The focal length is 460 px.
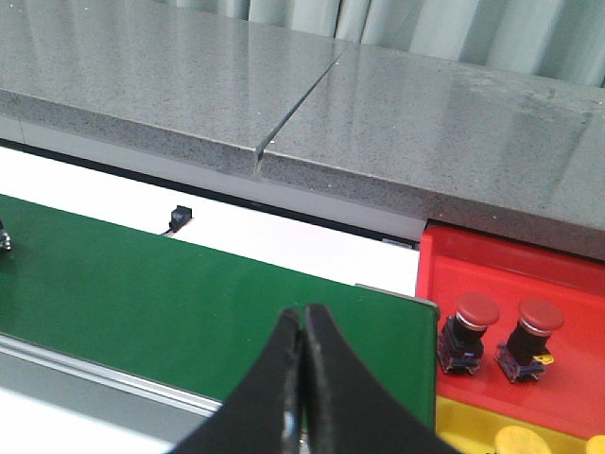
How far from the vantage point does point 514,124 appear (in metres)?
0.761

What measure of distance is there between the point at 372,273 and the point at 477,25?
2.523 feet

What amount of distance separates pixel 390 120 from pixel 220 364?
487 mm

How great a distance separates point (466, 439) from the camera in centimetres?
39.0

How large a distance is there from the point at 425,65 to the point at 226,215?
60.4 cm

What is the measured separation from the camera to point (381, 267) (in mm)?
566

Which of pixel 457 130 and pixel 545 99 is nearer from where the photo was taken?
pixel 457 130

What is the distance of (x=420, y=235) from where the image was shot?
23.50 inches

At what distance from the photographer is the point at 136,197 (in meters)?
0.633

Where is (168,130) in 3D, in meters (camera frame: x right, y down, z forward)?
(-0.168, -0.109, 0.598)

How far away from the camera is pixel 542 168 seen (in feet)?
2.065

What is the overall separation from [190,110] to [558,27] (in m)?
0.849

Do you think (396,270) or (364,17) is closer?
(396,270)

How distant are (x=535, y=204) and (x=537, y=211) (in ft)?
0.049

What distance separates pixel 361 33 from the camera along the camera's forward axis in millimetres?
1094

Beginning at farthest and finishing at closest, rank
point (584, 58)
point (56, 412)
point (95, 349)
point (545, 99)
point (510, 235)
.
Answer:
point (584, 58) → point (545, 99) → point (510, 235) → point (56, 412) → point (95, 349)

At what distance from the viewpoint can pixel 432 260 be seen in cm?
56.0

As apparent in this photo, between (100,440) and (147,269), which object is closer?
(100,440)

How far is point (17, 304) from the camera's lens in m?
0.373

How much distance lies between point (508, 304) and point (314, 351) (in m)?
0.506

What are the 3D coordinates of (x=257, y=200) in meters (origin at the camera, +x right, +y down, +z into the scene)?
(-0.058, -0.022, 0.635)

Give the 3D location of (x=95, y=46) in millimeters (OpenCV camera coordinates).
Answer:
(-358, -298, 825)

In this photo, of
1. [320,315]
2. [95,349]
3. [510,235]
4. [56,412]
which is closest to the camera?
[320,315]
